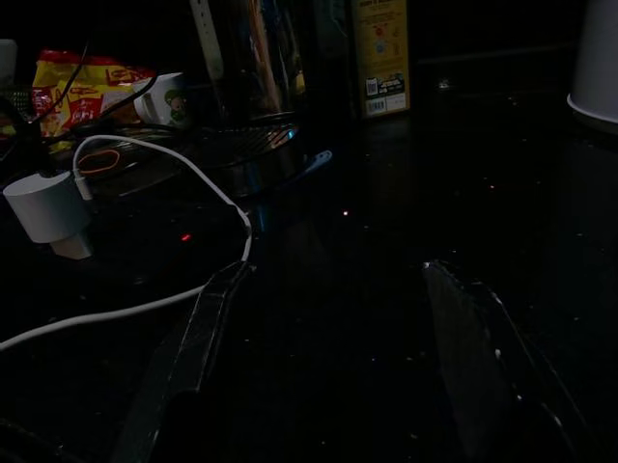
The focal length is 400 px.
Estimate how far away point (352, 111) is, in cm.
48.7
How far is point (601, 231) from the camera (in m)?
0.233
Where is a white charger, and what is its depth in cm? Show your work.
Location: (46, 213)
Edge pixels: (33, 174), (70, 259)
Size in the image = sqrt((70 - 33)^2 + (259 - 174)^2) = 93 px
Physical size: about 5.5 cm
Distance = focal length * physical size / size in the image = 400 * 5.5 / 93 = 23.7 cm
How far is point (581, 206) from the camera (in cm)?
25.9
